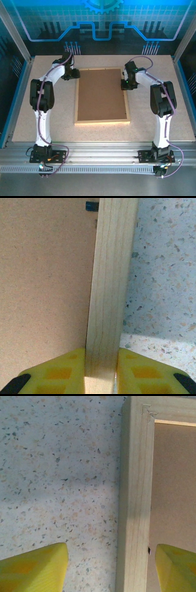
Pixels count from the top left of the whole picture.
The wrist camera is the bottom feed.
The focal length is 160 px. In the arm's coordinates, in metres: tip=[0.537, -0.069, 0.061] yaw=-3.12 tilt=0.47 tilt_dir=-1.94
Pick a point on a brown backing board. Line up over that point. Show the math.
Brown backing board: at (194, 490)
Where the gripper would land: (101, 531)
Gap right in the image ~ 0.077 m
Gap up in the image ~ 0.036 m
Image right, in the arm's axes = (cos(yaw), sin(yaw)) = (cos(-3.12), sin(-3.12)) = (-1.000, -0.022)
Image up, in the arm's axes = (-sin(yaw), cos(yaw)) = (0.022, -1.000)
Move = gap right * image right + gap up * image up = 0.077 * (-1.000, -0.022) + 0.036 * (0.022, -1.000) = (-0.076, -0.038) m
Goal = tip + move = (0.537, -0.069) + (-0.076, -0.038) = (0.461, -0.107) m
Length of the move = sqrt((-0.076)**2 + (-0.038)**2) = 0.085 m
Lined up before the move (within 0.02 m)? 0.085 >= 0.02, so no
